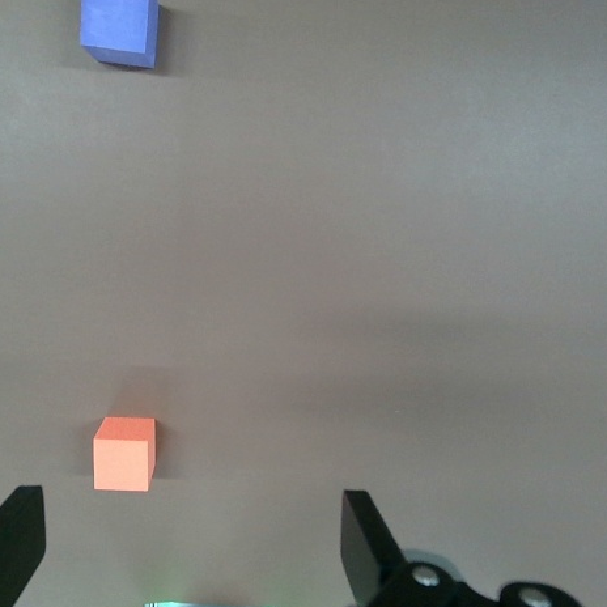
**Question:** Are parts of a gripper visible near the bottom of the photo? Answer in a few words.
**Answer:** Yes, they are visible.

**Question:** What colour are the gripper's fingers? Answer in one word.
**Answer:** Black

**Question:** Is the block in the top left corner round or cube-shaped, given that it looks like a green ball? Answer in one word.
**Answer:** Cube-shaped

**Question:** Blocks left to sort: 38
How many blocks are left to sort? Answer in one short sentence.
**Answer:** There are 38 blocks left to sort.

**Question:** how wide the orange block @ (123, 454) is?
**Answer:** 68mm.

